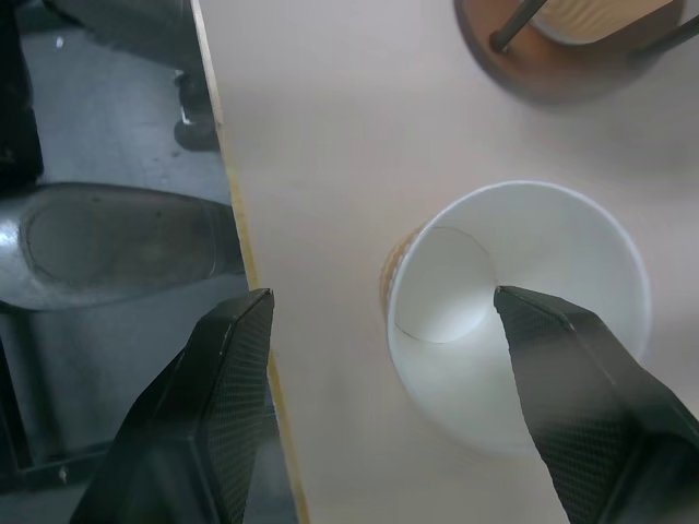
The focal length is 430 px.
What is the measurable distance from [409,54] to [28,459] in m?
1.100

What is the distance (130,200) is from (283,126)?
209mm

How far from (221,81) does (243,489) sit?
0.574ft

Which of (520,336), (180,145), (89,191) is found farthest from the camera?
(180,145)

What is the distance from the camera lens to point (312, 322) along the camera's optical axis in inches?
8.14

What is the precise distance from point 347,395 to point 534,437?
0.446ft

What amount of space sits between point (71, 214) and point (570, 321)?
332mm

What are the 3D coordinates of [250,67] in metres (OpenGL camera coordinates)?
(-0.042, 0.089, -0.195)

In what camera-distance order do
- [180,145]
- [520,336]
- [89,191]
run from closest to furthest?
1. [520,336]
2. [89,191]
3. [180,145]

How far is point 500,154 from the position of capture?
0.209 m

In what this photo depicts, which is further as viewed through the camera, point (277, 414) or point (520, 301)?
point (277, 414)

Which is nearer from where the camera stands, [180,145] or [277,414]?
[277,414]

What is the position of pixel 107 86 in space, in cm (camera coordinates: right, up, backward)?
(-51.8, 38.4, -93.4)

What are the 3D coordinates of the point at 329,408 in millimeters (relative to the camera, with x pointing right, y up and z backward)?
(-7, -72, -211)

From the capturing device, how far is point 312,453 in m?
0.213

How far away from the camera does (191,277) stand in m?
0.400

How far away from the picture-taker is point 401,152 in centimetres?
20.5

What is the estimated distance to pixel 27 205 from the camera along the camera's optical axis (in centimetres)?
28.7

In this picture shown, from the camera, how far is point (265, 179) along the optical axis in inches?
7.85

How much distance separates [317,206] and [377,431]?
0.375 ft

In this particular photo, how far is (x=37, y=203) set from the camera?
291mm

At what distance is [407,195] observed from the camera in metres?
0.207
